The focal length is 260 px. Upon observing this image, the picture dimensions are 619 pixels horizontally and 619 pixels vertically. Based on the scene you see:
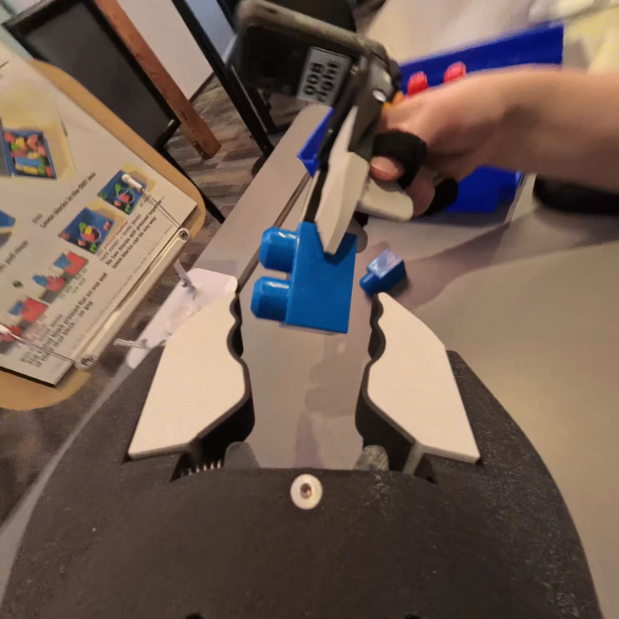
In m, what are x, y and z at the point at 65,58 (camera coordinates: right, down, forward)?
(-0.540, -0.556, 0.576)

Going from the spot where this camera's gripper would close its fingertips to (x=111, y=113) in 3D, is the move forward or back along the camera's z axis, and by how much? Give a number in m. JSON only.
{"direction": "forward", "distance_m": 0.171}

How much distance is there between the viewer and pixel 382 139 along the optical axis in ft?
0.511

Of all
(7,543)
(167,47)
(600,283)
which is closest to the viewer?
(600,283)

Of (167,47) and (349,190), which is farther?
(167,47)

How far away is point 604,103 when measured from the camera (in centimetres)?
18.5

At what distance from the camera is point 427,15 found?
74.9 centimetres

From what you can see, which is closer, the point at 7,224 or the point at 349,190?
the point at 349,190

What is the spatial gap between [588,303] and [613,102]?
0.550 ft

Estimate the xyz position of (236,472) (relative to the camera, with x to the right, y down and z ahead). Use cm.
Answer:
(-1.5, 3.3, 5.2)

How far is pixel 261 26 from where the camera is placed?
0.535ft

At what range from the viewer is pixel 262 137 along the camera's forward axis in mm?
944

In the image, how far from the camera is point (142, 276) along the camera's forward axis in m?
0.341

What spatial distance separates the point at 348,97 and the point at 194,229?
0.945ft

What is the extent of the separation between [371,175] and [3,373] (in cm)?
40.6

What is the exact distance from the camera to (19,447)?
1721 millimetres

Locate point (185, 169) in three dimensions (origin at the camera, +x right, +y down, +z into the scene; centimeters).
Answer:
(-141.2, -160.0, 295.9)

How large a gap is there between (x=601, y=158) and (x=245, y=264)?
0.460 metres

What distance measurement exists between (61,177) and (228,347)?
35.9 cm

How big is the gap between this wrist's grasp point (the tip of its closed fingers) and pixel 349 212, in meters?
0.052

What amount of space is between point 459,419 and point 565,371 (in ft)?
0.851

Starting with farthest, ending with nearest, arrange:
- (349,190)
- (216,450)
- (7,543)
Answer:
(7,543), (349,190), (216,450)

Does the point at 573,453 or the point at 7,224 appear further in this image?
the point at 7,224

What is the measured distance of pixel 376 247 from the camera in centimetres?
39.2

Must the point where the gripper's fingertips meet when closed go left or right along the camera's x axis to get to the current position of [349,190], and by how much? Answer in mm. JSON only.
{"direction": "right", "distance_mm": 23}

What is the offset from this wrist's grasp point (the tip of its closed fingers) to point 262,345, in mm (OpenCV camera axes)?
(-69, 61, 244)

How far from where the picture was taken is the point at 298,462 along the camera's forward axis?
290mm
